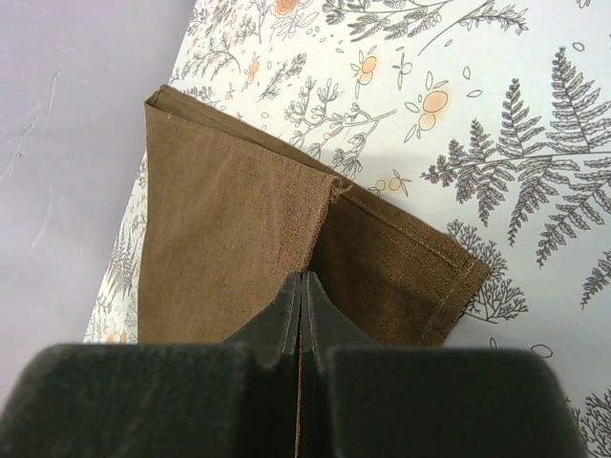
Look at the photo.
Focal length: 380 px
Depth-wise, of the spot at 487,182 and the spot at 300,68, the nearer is the spot at 487,182.
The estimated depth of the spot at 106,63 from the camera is nineteen inches.
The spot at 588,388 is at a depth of five inches.
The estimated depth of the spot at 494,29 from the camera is six inches.
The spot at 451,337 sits six inches from the camera.
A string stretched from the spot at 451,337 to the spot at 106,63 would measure twenty-one inches.
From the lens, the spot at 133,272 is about eighteen inches away.
